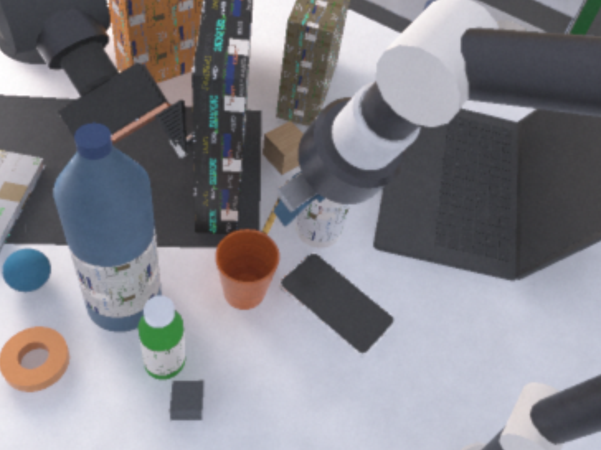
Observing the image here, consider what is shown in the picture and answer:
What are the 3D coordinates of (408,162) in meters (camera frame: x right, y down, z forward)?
(0.169, -0.098, 1.050)

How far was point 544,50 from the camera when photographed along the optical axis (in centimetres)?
33.7

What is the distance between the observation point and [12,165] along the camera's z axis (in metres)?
0.967

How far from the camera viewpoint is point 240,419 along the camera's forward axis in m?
0.826

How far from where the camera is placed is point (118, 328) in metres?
0.864

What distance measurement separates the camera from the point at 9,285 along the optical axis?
2.834ft

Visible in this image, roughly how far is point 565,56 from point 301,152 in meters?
0.225

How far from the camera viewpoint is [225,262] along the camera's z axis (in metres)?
0.882

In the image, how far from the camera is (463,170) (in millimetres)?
1051

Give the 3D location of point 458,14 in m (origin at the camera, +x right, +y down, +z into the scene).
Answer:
(0.089, -0.120, 0.374)

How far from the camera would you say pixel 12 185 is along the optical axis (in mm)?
950

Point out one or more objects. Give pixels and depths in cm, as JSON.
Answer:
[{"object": "block", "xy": [187, 399], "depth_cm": 79.8}, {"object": "laptop", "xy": [506, 192], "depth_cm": 103.6}, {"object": "box", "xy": [314, 40], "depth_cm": 93.9}]
